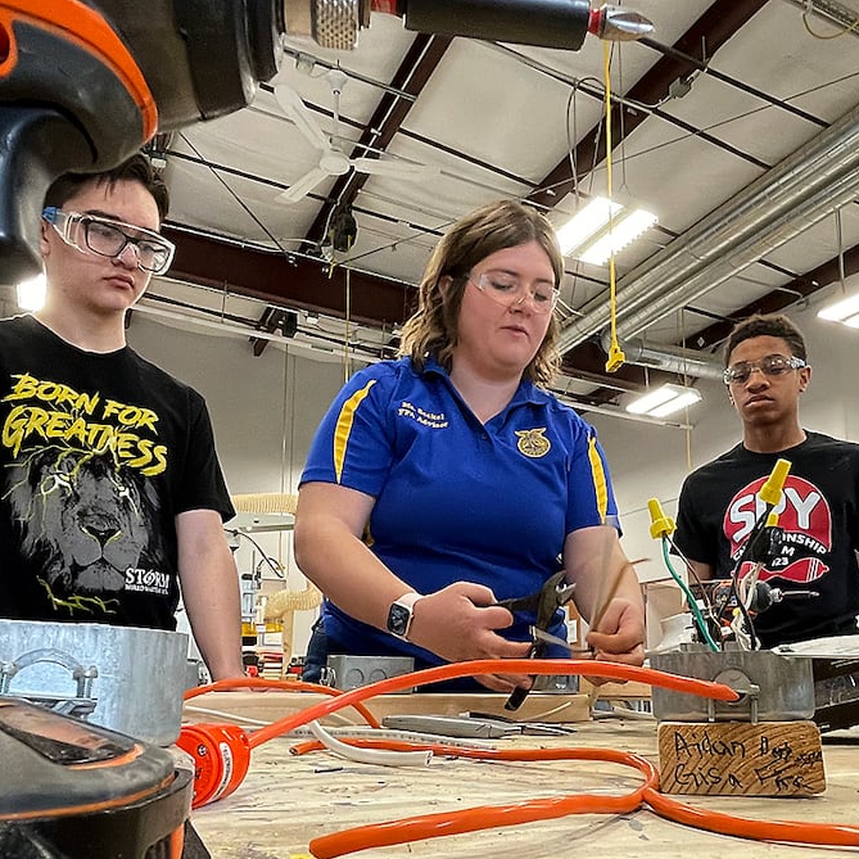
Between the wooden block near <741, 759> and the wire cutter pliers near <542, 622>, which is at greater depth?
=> wire cutter pliers
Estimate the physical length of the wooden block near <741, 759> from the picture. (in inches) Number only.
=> 4.3
